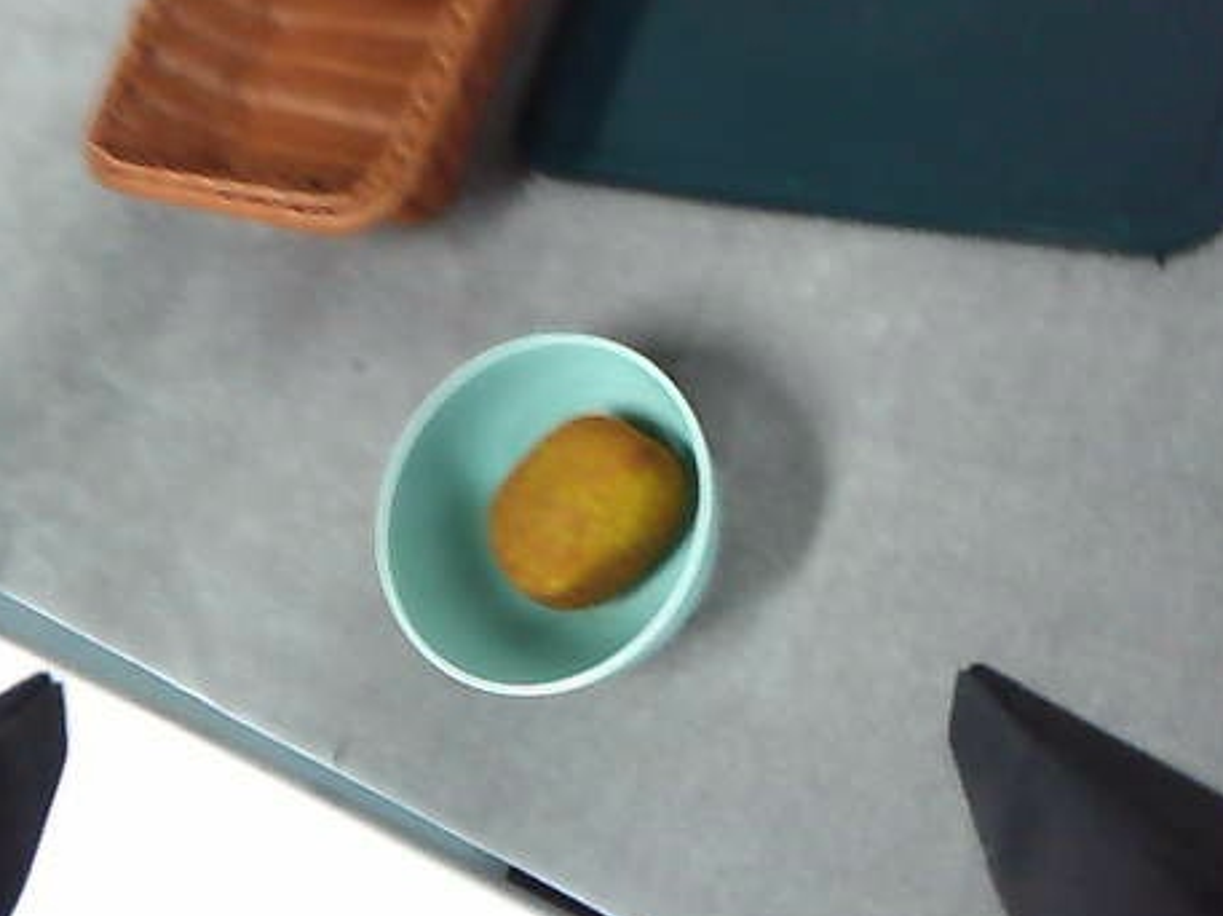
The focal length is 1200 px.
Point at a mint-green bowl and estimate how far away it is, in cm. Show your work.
Position in the image: (491, 636)
Endpoints: (545, 336), (545, 692)
Span in the image = 692 - 336 = 356 px
Real span: about 12.0 cm
Distance = focal length * real span / span in the image = 1200 * 12.0 / 356 = 40.4 cm
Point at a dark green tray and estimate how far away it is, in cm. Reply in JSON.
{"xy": [1012, 30], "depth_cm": 41.3}
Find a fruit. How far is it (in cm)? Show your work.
Position in the image: (590, 507)
Endpoints: (515, 585), (659, 441)
Span in the image = sqrt((659 - 515)^2 + (585 - 441)^2) = 204 px
Real span: about 6.8 cm
Distance = focal length * real span / span in the image = 1200 * 6.8 / 204 = 40.0 cm
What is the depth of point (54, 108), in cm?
66.6
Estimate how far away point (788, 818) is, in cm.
37.7
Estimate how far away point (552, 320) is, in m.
0.474
